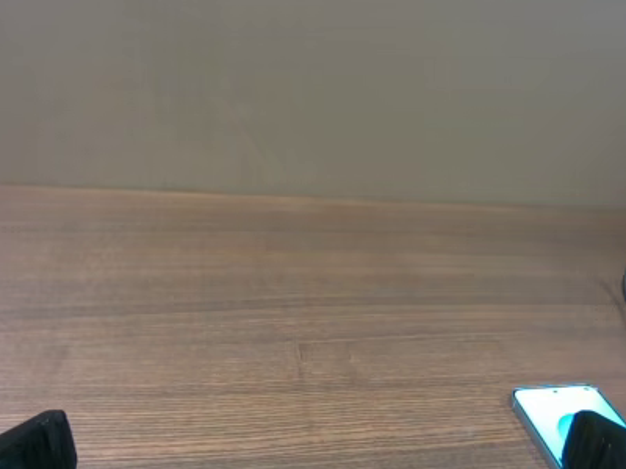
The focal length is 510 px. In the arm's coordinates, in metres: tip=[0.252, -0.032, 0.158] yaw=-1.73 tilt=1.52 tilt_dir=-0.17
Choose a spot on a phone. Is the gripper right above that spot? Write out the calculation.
Phone: at (548, 404)
Going straight down, the gripper lands: below the picture
Offset right in the picture ≈ 0.175 m
Offset up in the picture ≈ 0.186 m
Picture right, in the arm's axes = (cos(yaw), sin(yaw)) = (cos(-1.73), sin(-1.73)) = (-0.159, -0.987)
Picture up, in the arm's axes = (-sin(yaw), cos(yaw)) = (0.987, -0.159)
Move = offset right * picture right + offset up * picture up = 0.175 * (-0.159, -0.987) + 0.186 * (0.987, -0.159) = (0.156, -0.202) m
Target = tip + move = (0.252, -0.032) + (0.156, -0.202) = (0.408, -0.234) m
Length of the move = sqrt(0.156^2 + (-0.202)^2) = 0.255 m
Lined up (within 0.02 m)? 0.255 >= 0.02, so no
